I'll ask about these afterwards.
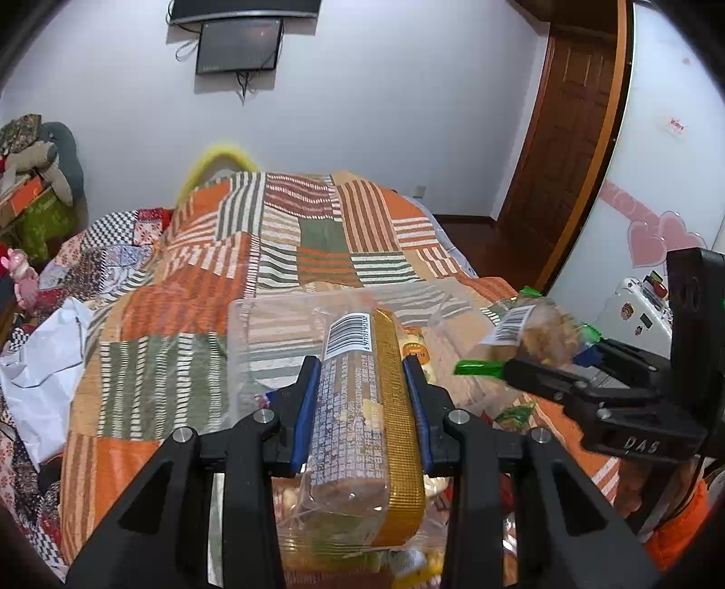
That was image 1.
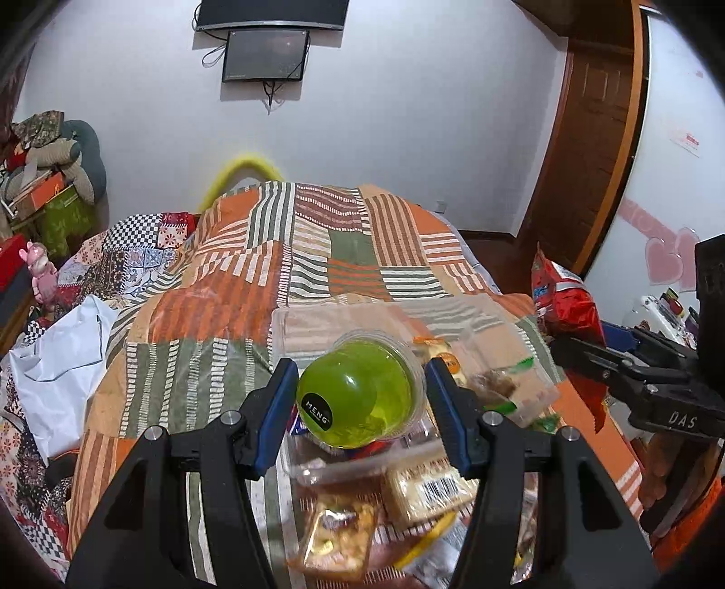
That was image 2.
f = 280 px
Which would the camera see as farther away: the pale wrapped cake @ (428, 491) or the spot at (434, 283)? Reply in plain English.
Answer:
Of the pale wrapped cake @ (428, 491) and the spot at (434, 283), the one sitting further away is the spot at (434, 283).
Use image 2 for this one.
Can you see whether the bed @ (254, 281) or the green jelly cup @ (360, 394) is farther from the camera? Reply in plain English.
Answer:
Between the bed @ (254, 281) and the green jelly cup @ (360, 394), the one lying at greater depth is the bed.
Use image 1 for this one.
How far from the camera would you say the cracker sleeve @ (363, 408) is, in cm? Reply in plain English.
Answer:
The camera is separated from the cracker sleeve @ (363, 408) by 8.5 cm.
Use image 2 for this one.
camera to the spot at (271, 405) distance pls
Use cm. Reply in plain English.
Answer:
The z-distance from the camera to the spot at (271, 405) is 8.1 cm.
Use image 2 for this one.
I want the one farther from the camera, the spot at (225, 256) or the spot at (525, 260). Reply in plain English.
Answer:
Between the spot at (525, 260) and the spot at (225, 256), the one that lies farther from the camera is the spot at (525, 260).
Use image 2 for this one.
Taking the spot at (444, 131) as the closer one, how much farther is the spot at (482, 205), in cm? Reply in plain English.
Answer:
The extra depth of the spot at (482, 205) over the spot at (444, 131) is 48.4 cm.
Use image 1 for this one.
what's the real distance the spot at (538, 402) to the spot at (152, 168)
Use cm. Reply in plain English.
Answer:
From the spot at (538, 402) to the spot at (152, 168) it is 171.0 cm.
